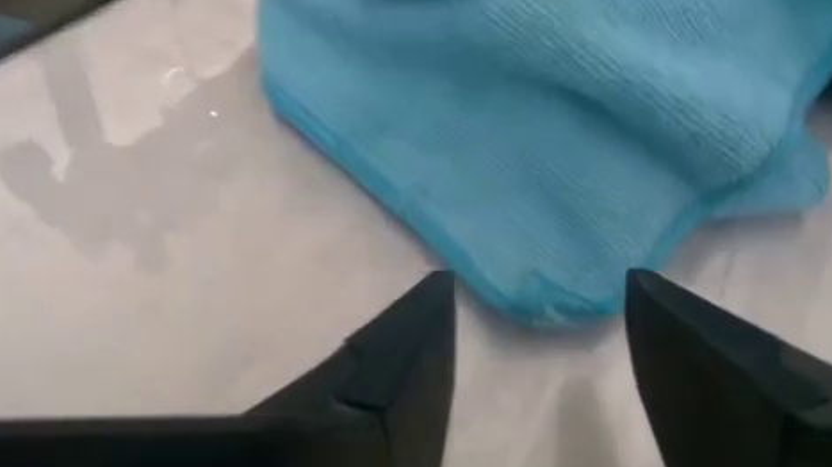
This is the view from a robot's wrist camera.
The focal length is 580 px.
Query: Could you tell me the side and height adjustment to line the gripper up with the towel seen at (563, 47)? Report lengths in centimetres. Positive means right and down.
Result: [0.8, -4.1]
Query: how much further forward from fingertips to the towel
Report lengths in centimetres.
Result: 4.0
